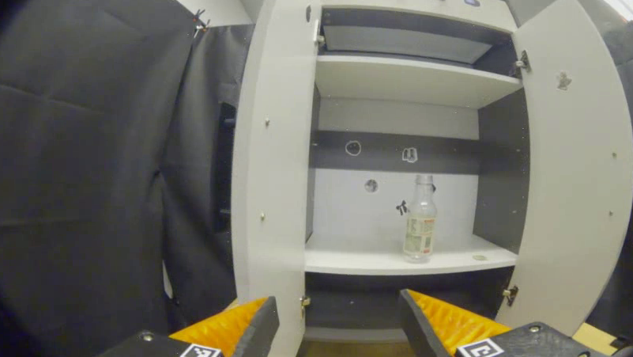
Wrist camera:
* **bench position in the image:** no bench visible
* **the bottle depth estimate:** 48 centimetres
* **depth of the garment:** not found
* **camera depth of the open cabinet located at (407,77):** 53 centimetres
